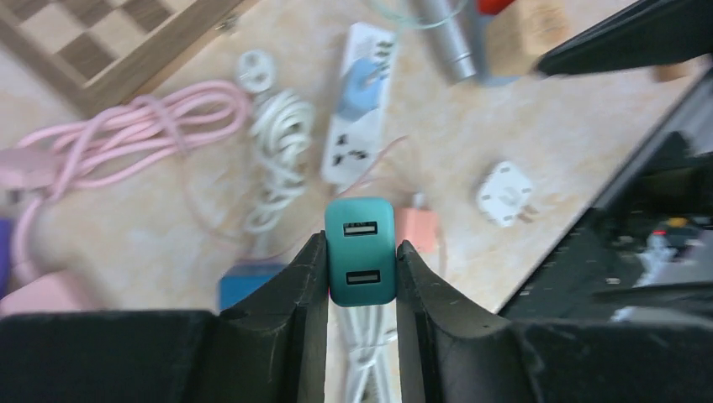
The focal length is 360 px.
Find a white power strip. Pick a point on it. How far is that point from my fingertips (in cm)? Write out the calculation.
Where the fingertips would meet: pixel (362, 248), depth ≈ 14.9 cm
White power strip: pixel (352, 146), depth ≈ 34.2 cm
Forward = object depth - fingertip depth = 34.2 - 14.9 = 19.3 cm
Right of the fingertips ≈ -0.9 cm
Down from the fingertips ≈ -7.1 cm
Distance = sqrt(forward^2 + right^2 + down^2) = sqrt(19.3^2 + (-0.9)^2 + (-7.1)^2) = 20.6 cm
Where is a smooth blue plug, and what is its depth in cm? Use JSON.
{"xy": [245, 277], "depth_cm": 25.4}
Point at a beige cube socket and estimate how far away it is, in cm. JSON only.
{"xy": [528, 28], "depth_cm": 33.5}
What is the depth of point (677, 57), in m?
0.15
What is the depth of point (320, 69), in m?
0.37
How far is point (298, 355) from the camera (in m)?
0.07
